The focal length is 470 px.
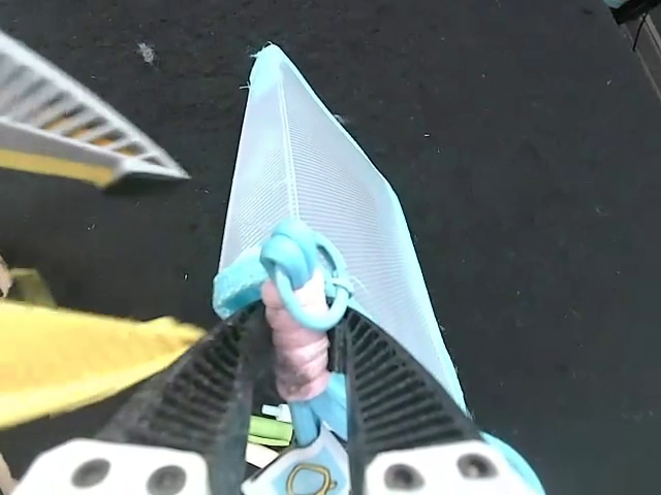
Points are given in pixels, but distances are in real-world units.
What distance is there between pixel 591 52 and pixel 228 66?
297mm

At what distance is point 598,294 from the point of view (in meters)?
0.37

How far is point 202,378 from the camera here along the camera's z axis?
91mm

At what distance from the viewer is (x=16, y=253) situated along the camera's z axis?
0.925 feet

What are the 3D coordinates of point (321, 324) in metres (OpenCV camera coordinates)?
(-0.001, 0.020, 0.112)

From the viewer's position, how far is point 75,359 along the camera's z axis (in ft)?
0.28

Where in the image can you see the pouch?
[311,186]

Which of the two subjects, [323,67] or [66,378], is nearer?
[66,378]

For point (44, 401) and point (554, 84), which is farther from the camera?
point (554, 84)

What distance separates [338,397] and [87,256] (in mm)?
228

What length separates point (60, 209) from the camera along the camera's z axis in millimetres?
290

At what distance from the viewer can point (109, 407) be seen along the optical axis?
0.942 feet

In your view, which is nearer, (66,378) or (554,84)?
(66,378)

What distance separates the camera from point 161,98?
1.015 feet

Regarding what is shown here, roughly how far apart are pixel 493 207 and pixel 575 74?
0.449 ft

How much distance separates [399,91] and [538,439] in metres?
0.28

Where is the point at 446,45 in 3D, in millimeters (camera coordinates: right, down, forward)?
(93, -150, 359)

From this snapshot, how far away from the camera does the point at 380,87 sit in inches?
13.59

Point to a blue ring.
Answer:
(311,270)
